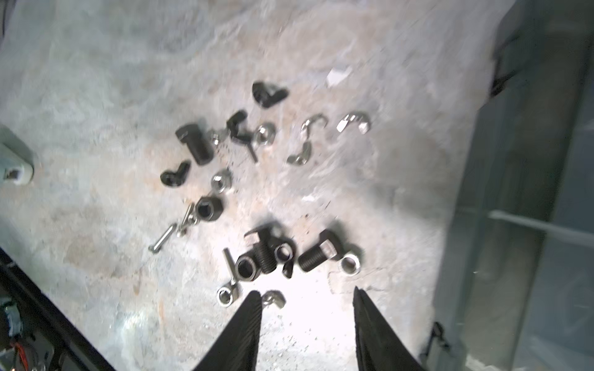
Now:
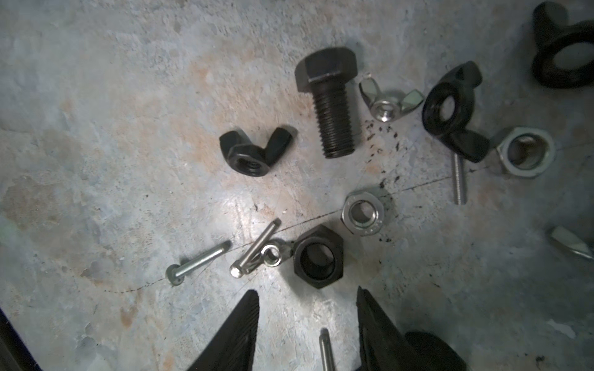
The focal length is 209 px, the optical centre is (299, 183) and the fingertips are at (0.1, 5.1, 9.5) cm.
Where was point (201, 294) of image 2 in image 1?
[169, 256]
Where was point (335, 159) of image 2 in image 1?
[208, 166]
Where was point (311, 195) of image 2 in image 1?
[203, 185]
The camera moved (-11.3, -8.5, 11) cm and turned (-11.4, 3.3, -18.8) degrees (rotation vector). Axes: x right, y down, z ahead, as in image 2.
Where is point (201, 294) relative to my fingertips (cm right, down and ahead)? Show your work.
Match in image 1: (169, 256)
Lens distortion: small
Without the rotation = (169, 256) rotated by (11.4, -3.3, 18.8) degrees = (146, 167)
Parallax in y = 167 - 294 = -127 px
Pixels from centre = 167 - 183 = -16 px
Depth = (focal length * move down - pixels from centre * move ahead) / parallax = (209 * (-8.5) - (-16) * 11) / (-127) = (-1776.5 - (-176)) / (-127) = -1600.5 / (-127) = 12.6 cm
Right of the camera: about -5.9 cm
Down from the camera: about 6.2 cm
Offset = (right, down, depth) - fingertips = (-5.9, 6.2, 12.6) - (0.1, 5.1, 9.5) = (-6.0, 1.1, 3.1) cm
Would closing now pinch that exact spot? no
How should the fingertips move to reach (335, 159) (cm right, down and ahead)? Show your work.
Match in image 1: (208, 166)
Lens distortion: small
Without the rotation = (208, 166) rotated by (11.4, -3.3, 18.8) degrees = (207, 89)
Parallax in x = 207 - 335 = -128 px
Pixels from centre = 207 - 299 = -92 px
Depth = (focal length * move right - pixels from centre * move ahead) / parallax = (209 * (-11.3) - (-92) * 11) / (-128) = (-2361.7 - (-1012)) / (-128) = -1349.7 / (-128) = 10.5 cm
Right of the camera = (x - centre x) * depth / focal length = (335 - 299) * 10.5 / 209 = 1.8 cm
Down from the camera = (y - centre y) * depth / focal length = (159 - 183) * 10.5 / 209 = -1.2 cm
Offset = (right, down, depth) - fingertips = (1.8, -1.2, 10.5) - (0.1, 5.1, 9.5) = (1.7, -6.3, 1.0) cm
Would closing now pinch that exact spot? no
